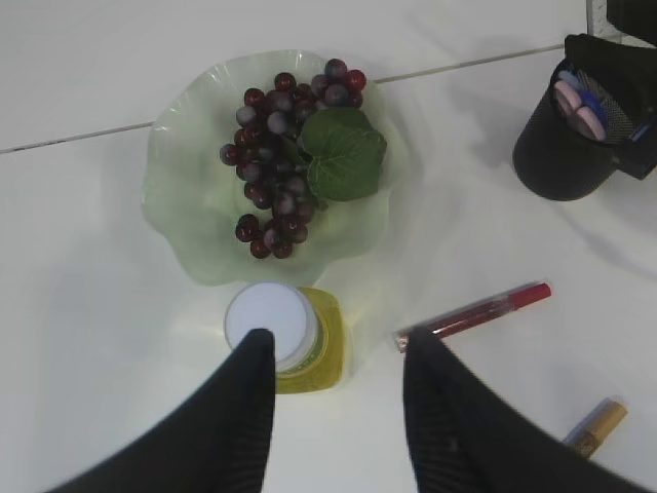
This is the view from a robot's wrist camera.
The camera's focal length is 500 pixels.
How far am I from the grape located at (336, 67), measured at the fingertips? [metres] About 0.329 m
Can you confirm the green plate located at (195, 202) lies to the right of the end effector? No
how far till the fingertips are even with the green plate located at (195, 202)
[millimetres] About 327 mm
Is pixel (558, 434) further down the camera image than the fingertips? Yes
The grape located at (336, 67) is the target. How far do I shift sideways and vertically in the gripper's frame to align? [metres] Right: 0.001 m / up: 0.049 m
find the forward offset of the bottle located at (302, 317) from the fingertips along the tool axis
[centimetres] About 9.4 cm
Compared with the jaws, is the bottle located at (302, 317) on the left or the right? Left
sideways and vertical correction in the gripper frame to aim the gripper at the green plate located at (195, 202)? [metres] Left: 0.123 m / down: 0.067 m
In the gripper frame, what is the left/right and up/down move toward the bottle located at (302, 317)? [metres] Left: 0.015 m / down: 0.044 m
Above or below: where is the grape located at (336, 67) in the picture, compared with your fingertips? Above
